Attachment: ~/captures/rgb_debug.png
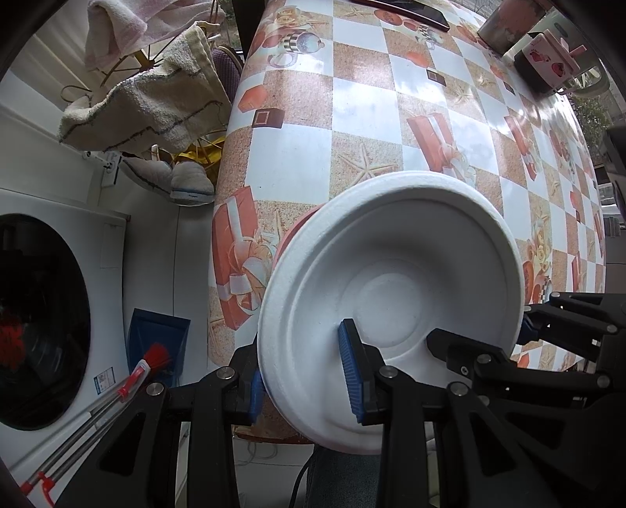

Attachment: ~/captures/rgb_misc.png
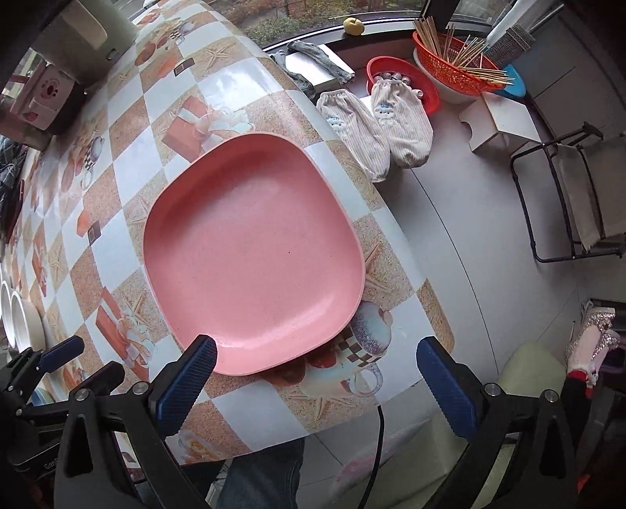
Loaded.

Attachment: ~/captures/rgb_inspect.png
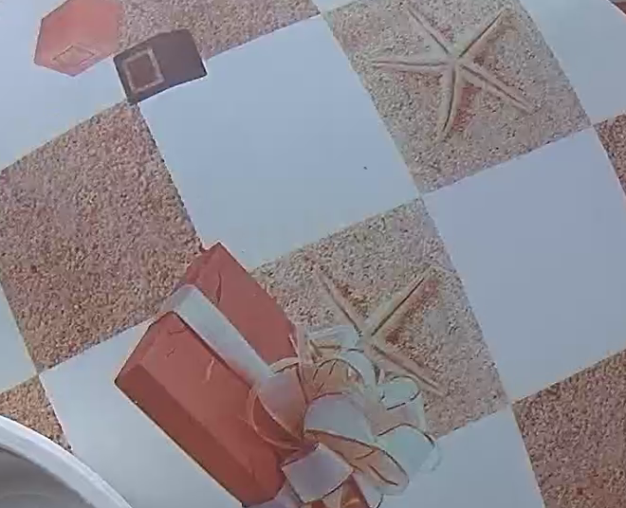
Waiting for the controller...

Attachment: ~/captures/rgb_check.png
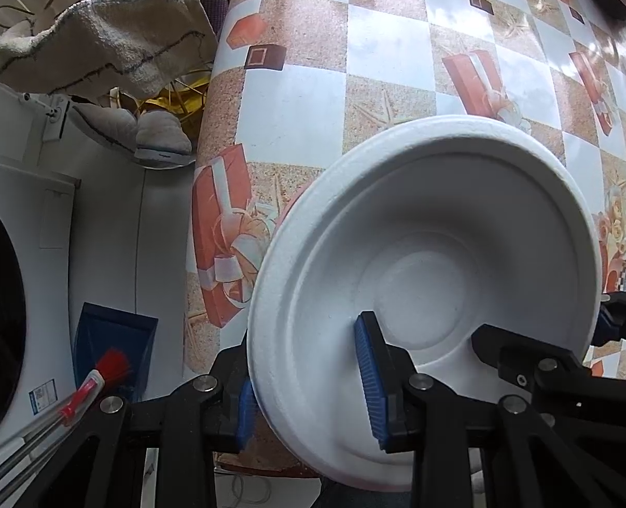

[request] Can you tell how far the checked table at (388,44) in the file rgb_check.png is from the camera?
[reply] Around 17.8 cm.
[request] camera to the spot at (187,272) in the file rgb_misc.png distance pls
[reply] The camera is 6.2 cm from the spot at (187,272) in the file rgb_misc.png.
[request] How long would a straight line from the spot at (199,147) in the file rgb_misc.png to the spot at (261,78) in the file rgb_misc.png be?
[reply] About 3.2 cm apart.
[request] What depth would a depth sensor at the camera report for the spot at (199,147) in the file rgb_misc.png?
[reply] I'd say 6.3 cm.
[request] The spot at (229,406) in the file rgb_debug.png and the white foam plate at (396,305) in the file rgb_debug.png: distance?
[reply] I get 10.0 cm.
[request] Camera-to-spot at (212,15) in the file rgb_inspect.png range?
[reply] Estimated at 19.0 cm.
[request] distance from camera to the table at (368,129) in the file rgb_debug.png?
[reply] I'd say 17.2 cm.
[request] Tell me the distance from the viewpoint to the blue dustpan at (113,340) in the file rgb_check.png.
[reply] 65.9 cm or so.
